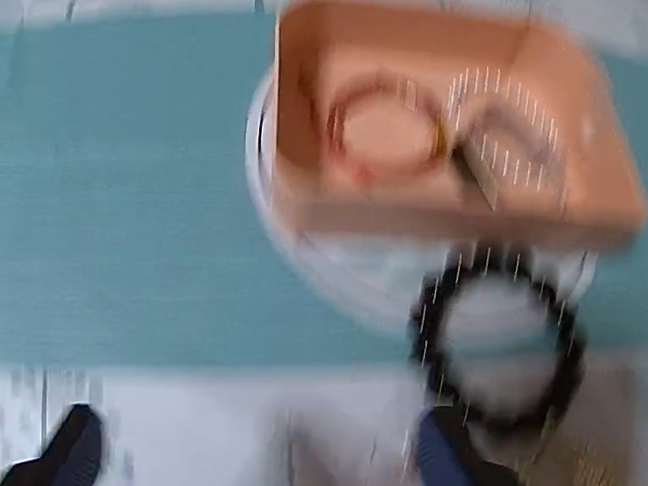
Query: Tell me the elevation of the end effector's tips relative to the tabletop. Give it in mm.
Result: 76 mm
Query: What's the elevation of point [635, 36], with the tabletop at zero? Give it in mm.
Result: 0 mm
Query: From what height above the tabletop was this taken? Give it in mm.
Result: 210 mm
